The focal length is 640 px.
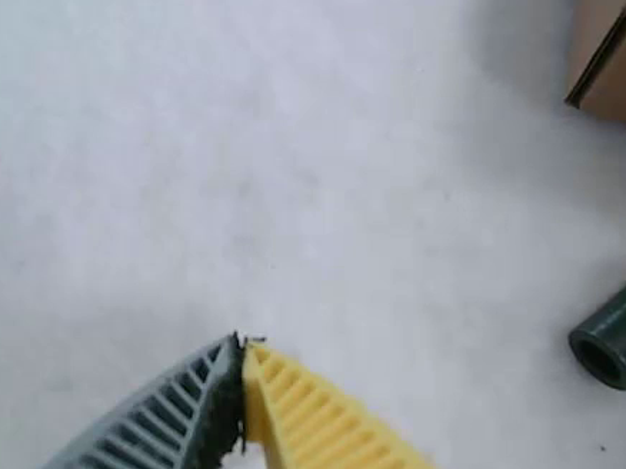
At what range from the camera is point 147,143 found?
0.19m

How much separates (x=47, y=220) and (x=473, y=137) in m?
0.12

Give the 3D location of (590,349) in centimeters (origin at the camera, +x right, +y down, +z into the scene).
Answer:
(6.7, 2.8, 16.1)

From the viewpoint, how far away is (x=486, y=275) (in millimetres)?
173

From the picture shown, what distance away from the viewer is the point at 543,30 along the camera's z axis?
0.20 metres

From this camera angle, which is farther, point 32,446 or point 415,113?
point 415,113

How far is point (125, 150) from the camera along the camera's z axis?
0.621 feet

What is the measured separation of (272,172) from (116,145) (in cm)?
4.8

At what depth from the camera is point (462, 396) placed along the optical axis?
160 mm

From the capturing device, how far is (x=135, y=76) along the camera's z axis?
7.87 inches

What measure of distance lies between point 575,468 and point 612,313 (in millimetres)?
37

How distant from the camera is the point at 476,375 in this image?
16.2 cm

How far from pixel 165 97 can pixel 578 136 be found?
122 mm

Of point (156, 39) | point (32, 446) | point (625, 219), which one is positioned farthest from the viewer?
point (156, 39)

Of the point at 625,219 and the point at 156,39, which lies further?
the point at 156,39

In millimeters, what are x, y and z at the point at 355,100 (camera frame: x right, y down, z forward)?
(13, -40, 195)

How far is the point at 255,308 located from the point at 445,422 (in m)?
0.06

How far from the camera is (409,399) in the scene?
0.525 feet

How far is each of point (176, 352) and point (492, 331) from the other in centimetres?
8.1

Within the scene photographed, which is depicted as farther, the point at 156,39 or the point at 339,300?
the point at 156,39

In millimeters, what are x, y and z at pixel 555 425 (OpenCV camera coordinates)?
(57, 45, 158)

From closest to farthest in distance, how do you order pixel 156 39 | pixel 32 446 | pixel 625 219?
pixel 32 446 → pixel 625 219 → pixel 156 39

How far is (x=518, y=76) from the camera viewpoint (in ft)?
0.65
